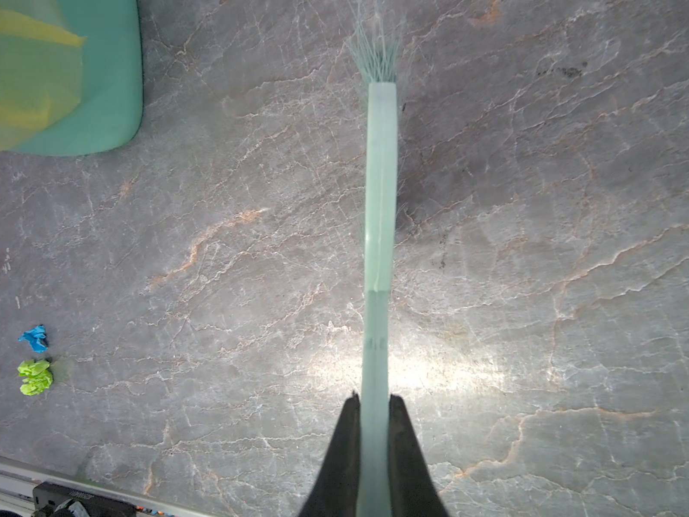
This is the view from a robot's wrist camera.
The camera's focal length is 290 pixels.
(1) Which one is more in the foreground, the spot at pixel <622, 172> or the spot at pixel <503, 428>?
Solution: spot at pixel <622, 172>
(2) Does the camera see the spot at pixel <280, 399> at a greater distance than the spot at pixel <419, 340>?
Solution: Yep
(3) What distance is there between the spot at pixel <622, 172> and the spot at pixel <280, 399>? Answer in centimetres. Just the number.
Solution: 31.7
(4) Measure how far the spot at pixel <419, 340> and the spot at pixel <435, 82> are from each other. Answer in centimetres. Just the number.
Solution: 18.3
(5) Relative to the camera, is the spot at pixel <343, 306> nearer than the spot at pixel <435, 82>?
Solution: Nope
(6) What is the distance between the camera and the spot at pixel <83, 72>? Answer in centimetres. Just the number.
Solution: 24.3
(7) I'd like to know the distance between the spot at pixel <83, 72> and the spot at pixel <503, 428>. Answer in centimetres. Just the number.
Solution: 41.2
